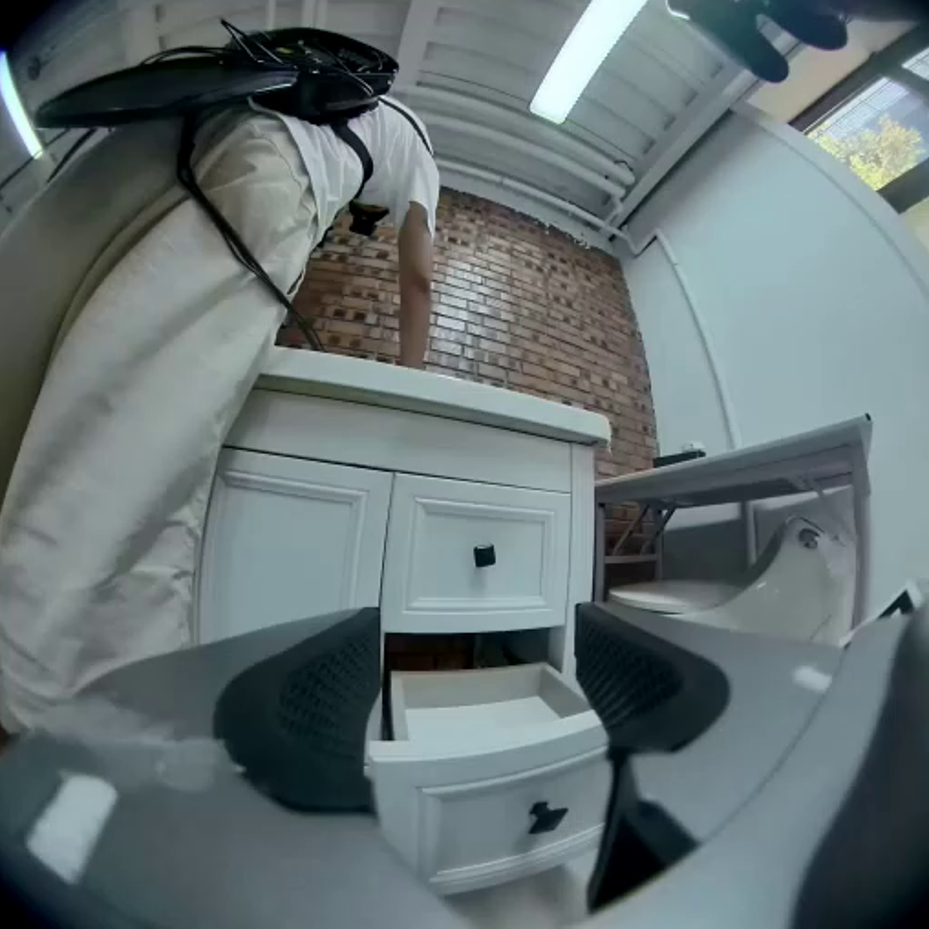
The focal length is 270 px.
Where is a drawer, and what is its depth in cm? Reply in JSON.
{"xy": [436, 589], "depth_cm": 37.0}
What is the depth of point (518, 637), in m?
0.521
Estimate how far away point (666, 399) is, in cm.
117.1
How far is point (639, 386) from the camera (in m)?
1.230
